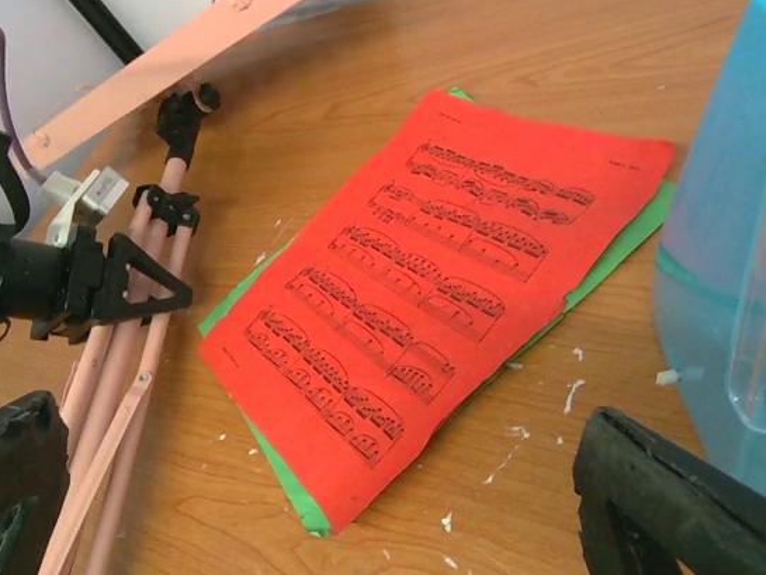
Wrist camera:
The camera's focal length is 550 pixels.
1. If this photo were rotated 90 degrees counterclockwise, would the red paper sheet-music page at (x=451, y=248) be above or below the green page at (x=643, y=227)?
Options: above | below
below
2. If you faced the camera, which of your ears, right or left, would be farther from the green page at (x=643, y=227)?
Options: left | right
right
